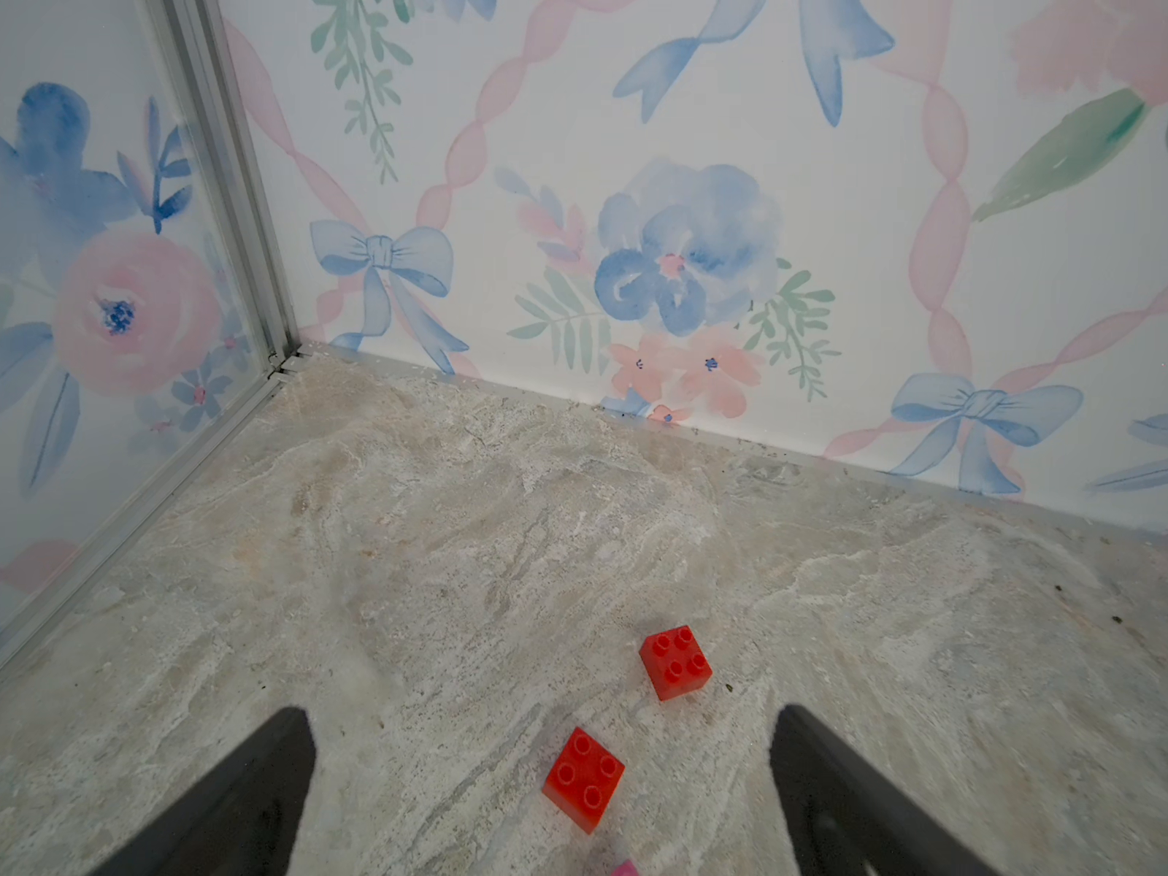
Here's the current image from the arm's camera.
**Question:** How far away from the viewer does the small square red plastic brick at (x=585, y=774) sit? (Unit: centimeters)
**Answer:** About 25.5 centimeters

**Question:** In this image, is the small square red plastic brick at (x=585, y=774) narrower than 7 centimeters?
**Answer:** Yep

